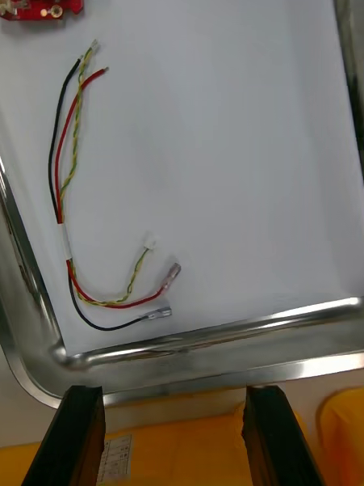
Prompt: Which one is more distant from the lens: the spot at (300, 457) or the spot at (56, 69)?
A: the spot at (56, 69)
B: the spot at (300, 457)
Response: A

Prompt: What's the range from the camera to the spot at (40, 190)?
A: 6 centimetres
B: 10 centimetres
C: 3 centimetres
D: 20 centimetres
Response: D

Prompt: Which one is more distant from the lens: the spot at (54, 285) or the spot at (300, 166)?
A: the spot at (54, 285)
B: the spot at (300, 166)
Response: A

Prompt: How far is the spot at (223, 88) from where the picture was taken?
A: 18 centimetres
B: 11 centimetres
Response: A

Prompt: Is the gap between the camera and the spot at (70, 204) smaller than 40 centimetres?
A: No
B: Yes
Response: B

Prompt: Between the spot at (54, 285) and the spot at (300, 457), how far is it?
A: 26 centimetres
B: 12 centimetres
C: 39 centimetres
D: 18 centimetres
Response: D

Prompt: What is the true 3D distance from the spot at (40, 190) to the spot at (56, 69)?
A: 5 centimetres
B: 18 centimetres
C: 7 centimetres
D: 12 centimetres
Response: C

